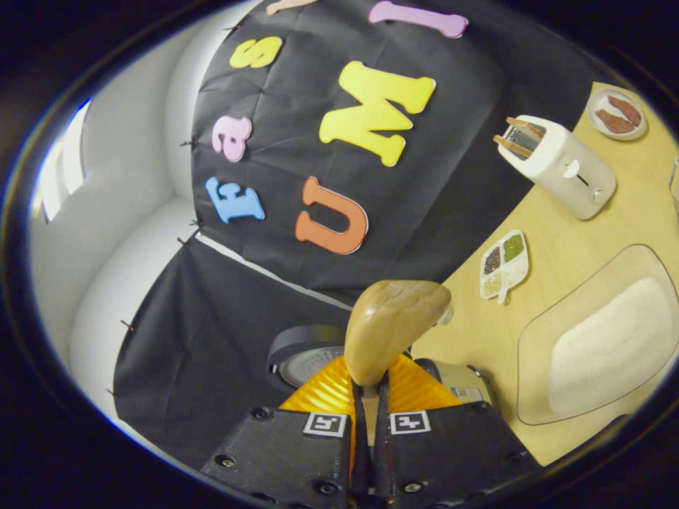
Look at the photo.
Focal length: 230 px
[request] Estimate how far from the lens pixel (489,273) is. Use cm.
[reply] Somewhere near 49.6 centimeters.
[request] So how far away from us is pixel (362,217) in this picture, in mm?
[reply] Close to 771 millimeters.
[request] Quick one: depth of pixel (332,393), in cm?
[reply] Its depth is about 8.8 centimeters.
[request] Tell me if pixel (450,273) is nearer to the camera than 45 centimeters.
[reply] No
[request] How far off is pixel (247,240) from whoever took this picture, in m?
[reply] About 1.056 meters.
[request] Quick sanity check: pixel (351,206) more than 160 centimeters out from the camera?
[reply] No
